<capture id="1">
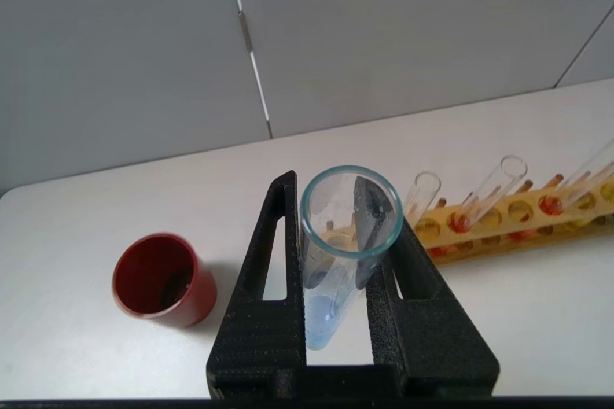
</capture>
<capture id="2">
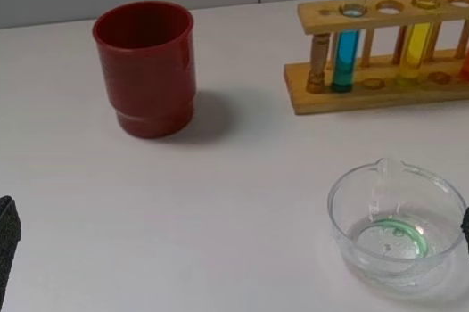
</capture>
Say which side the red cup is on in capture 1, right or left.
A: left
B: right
A
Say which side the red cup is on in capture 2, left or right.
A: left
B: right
A
